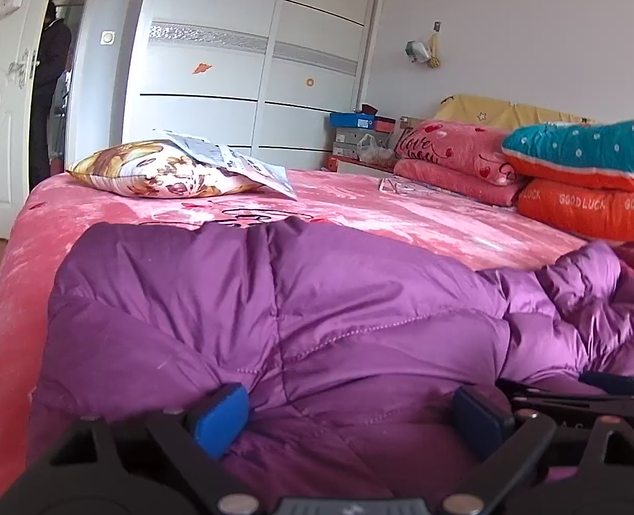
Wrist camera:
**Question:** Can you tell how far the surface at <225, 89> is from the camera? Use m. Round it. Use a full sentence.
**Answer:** The distance between the lens and the surface at <225, 89> is 2.1 metres.

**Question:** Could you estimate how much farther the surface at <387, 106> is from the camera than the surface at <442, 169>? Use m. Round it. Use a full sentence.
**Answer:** The range offset of the surface at <387, 106> beyond the surface at <442, 169> is 0.9 metres.

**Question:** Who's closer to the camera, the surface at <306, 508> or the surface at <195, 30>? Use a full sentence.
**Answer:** Of the two, the surface at <306, 508> and the surface at <195, 30>, the one nearest the camera is the surface at <306, 508>.

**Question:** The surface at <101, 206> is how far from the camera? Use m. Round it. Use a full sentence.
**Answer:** In camera coordinates, the surface at <101, 206> has a depth of 0.6 metres.

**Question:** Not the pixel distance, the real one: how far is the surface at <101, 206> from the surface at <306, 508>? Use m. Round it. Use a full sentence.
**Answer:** Measured point to point, the surface at <101, 206> and the surface at <306, 508> are 0.7 metres apart.

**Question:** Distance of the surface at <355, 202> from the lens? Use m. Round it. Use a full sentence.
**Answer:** Along the camera's viewing axis, the surface at <355, 202> is 0.9 metres out.

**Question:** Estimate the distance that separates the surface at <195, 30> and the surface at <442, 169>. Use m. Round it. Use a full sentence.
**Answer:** Measured in 3D, the distance from the surface at <195, 30> to the surface at <442, 169> is 1.6 metres.

